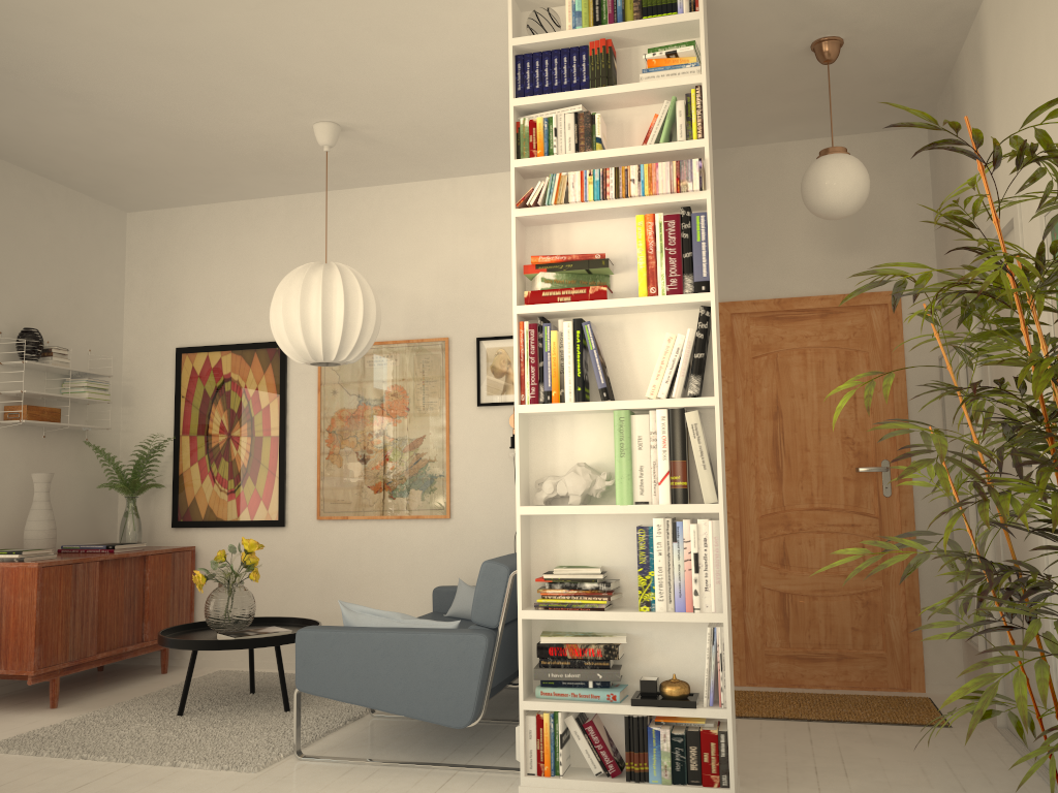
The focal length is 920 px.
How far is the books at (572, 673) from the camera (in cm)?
319.9
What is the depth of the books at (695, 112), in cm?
329.6
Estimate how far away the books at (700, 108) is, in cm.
329.0
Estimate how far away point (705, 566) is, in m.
3.097
